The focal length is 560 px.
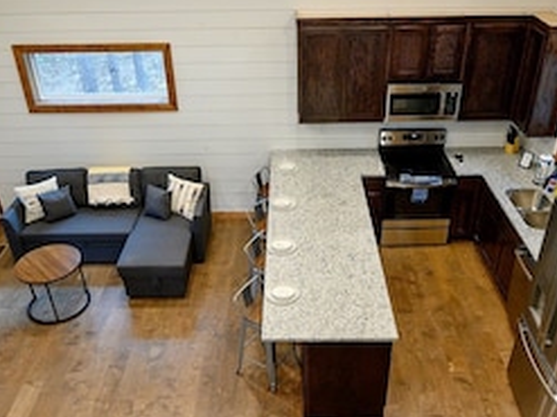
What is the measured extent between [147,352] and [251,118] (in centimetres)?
273

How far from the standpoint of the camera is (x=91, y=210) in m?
6.25

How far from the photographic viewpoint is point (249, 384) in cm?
451

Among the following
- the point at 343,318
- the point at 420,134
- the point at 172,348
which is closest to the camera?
the point at 343,318

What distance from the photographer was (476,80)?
564cm

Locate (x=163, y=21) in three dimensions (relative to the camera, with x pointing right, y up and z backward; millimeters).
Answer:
(-1152, 1874, -5632)

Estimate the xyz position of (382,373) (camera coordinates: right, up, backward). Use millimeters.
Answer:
(732, -1163, -3897)

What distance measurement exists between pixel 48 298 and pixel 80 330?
651 mm

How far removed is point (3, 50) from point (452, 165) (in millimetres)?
4811

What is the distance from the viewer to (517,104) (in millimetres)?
5693

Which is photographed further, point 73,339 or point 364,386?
point 73,339

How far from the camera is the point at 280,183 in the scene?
564 centimetres

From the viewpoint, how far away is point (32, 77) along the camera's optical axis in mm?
6025

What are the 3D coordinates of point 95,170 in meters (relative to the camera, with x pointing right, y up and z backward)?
(-2.04, 0.42, -6.27)

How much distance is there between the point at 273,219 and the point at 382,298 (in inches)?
55.2

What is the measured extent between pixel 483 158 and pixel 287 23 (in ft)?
8.19

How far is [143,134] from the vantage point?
20.5 feet

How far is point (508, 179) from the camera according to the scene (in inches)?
218

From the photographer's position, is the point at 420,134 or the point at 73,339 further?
the point at 420,134

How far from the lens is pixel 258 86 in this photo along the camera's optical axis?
19.6 ft

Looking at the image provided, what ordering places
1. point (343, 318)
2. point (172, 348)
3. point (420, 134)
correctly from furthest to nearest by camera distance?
point (420, 134) > point (172, 348) > point (343, 318)

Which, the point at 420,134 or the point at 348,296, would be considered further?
the point at 420,134

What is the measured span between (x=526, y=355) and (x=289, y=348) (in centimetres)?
193
